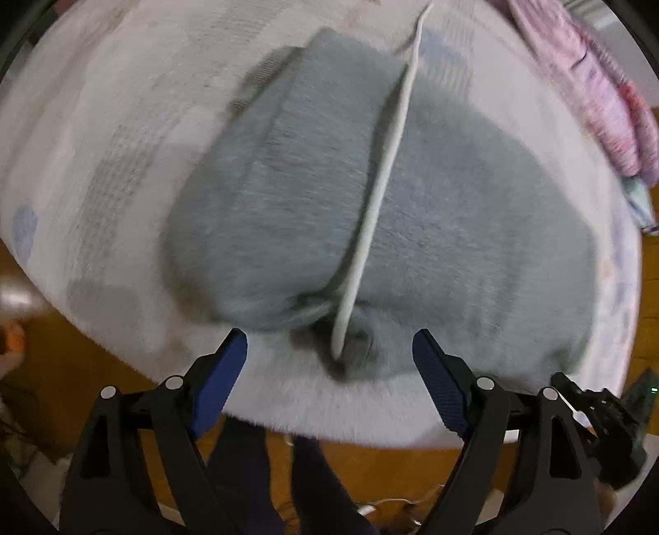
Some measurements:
Determine the distance from pixel (301, 99) to the fuzzy grey garment at (453, 205). Answer in cm. A rough figure will do. Format: JSON
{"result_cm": 12}
Which of the fuzzy grey garment at (453, 205) or pixel (264, 127) is the shorter distance from the camera? Format: JSON
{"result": "pixel (264, 127)"}
How far from the camera would you say pixel (261, 223) is? Answer in cm. A rough figure will do. Format: JSON
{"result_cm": 13}
From the camera, how far is pixel (387, 222)? Answer in cm. A rough figure will do. Format: JSON
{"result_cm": 14}
What depth does the camera see pixel (314, 411) at? Answer in cm. A rough figure will do. Format: JSON
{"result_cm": 16}
Along the viewing direction, how far away is pixel (412, 220)? Answer in cm. A rough figure will do. Format: JSON
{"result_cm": 15}
Tell me the distance between pixel (387, 222) and pixel (314, 411). Answer in cm. A rough figure will do. Format: JSON
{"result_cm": 14}
Distance of pixel (301, 99) from the lens? Answer in cm. A rough figure will do. Format: JSON
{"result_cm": 13}
